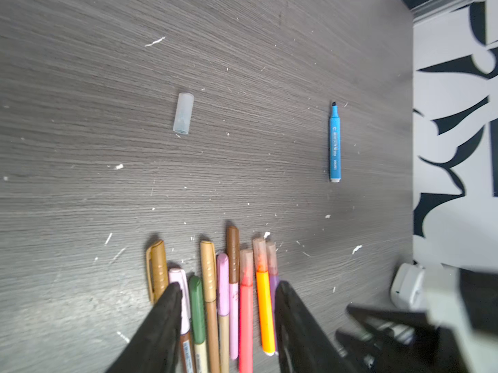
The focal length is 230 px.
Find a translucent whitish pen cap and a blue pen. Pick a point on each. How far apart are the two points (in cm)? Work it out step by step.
Translucent whitish pen cap: pixel (185, 99), depth ~ 22.4 cm
Blue pen: pixel (335, 123), depth ~ 37.3 cm
Offset across the image ~ 21.8 cm
Depth offset = 37.3 - 22.4 = 14.9 cm
Distance = sqrt(offset across the image**2 + depth offset**2) = sqrt(21.8**2 + 14.9**2) = 26.4 cm
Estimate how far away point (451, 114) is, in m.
0.591
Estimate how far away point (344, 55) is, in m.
0.417
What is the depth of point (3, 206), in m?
0.159
